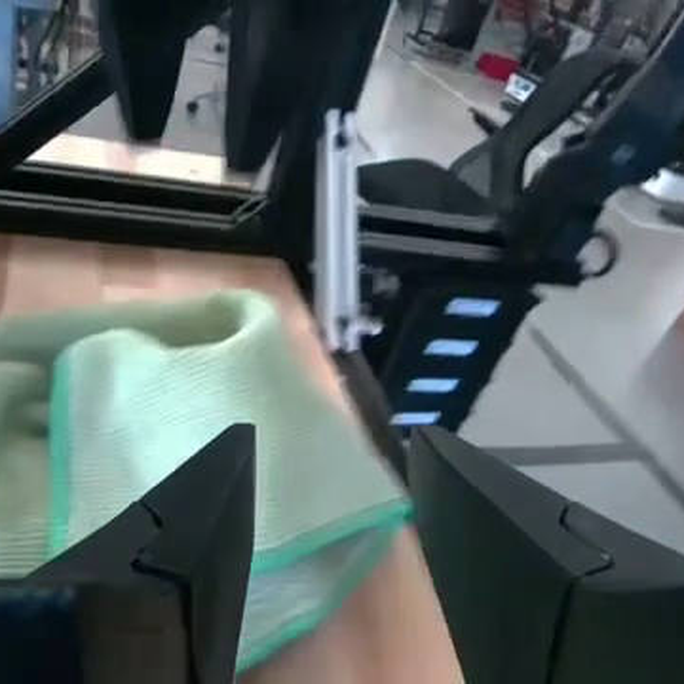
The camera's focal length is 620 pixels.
How far away is the teal-stitched hem at (x=308, y=620) from the hand's fingertips? Round it.
Approximately 5 in.
Say the depth of the green towel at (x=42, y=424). Round it.
That's 8 in.
Give me the side offset to the green towel, measured from the fingertips. Round it.
Roughly 4 in left for the green towel.
